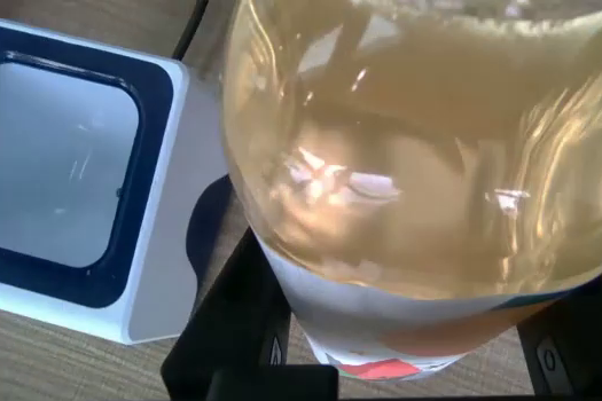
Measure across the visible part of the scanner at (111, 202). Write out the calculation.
True span ≈ 10.5 cm
Opposite edges: (111, 47), (111, 339)
Span in pixels = 339 − 47 = 292 px
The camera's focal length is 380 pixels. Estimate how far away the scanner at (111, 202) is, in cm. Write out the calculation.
Depth = focal length × true span / span in pixels = 380 × 10.5 / 292 = 13.7 cm
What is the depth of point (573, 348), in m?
0.072
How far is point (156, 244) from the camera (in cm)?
13.6
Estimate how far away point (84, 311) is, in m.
0.129
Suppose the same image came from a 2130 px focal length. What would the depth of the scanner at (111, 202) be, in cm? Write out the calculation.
Depth = focal length × true span / span in pixels = 2130 × 10.5 / 292 = 76.6 cm
